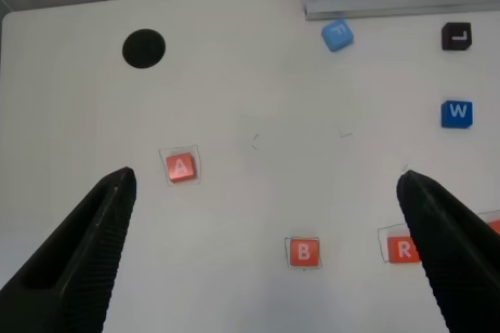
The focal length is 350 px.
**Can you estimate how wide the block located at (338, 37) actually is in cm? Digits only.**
3.4

